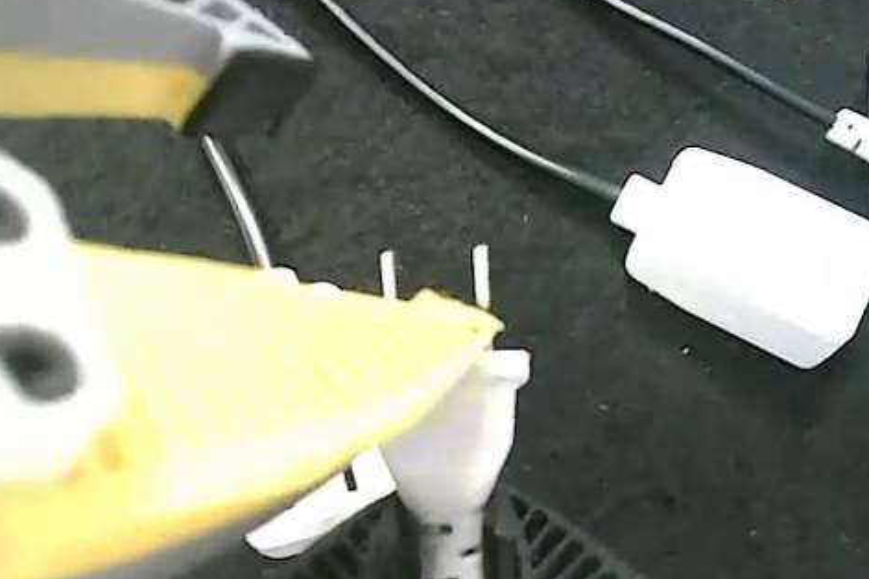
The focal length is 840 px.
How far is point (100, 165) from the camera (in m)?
0.18
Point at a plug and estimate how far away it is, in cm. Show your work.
Position in the image: (711, 225)
Edges: (622, 188), (863, 309)
Apparent size = sqrt((863 - 622)^2 + (309 - 188)^2) = 270 px
True size: about 5.7 cm
Distance from the camera = focal length * true size / apparent size = 840 * 5.7 / 270 = 17.7 cm
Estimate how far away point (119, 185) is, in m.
0.18
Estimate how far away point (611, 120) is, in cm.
20.0
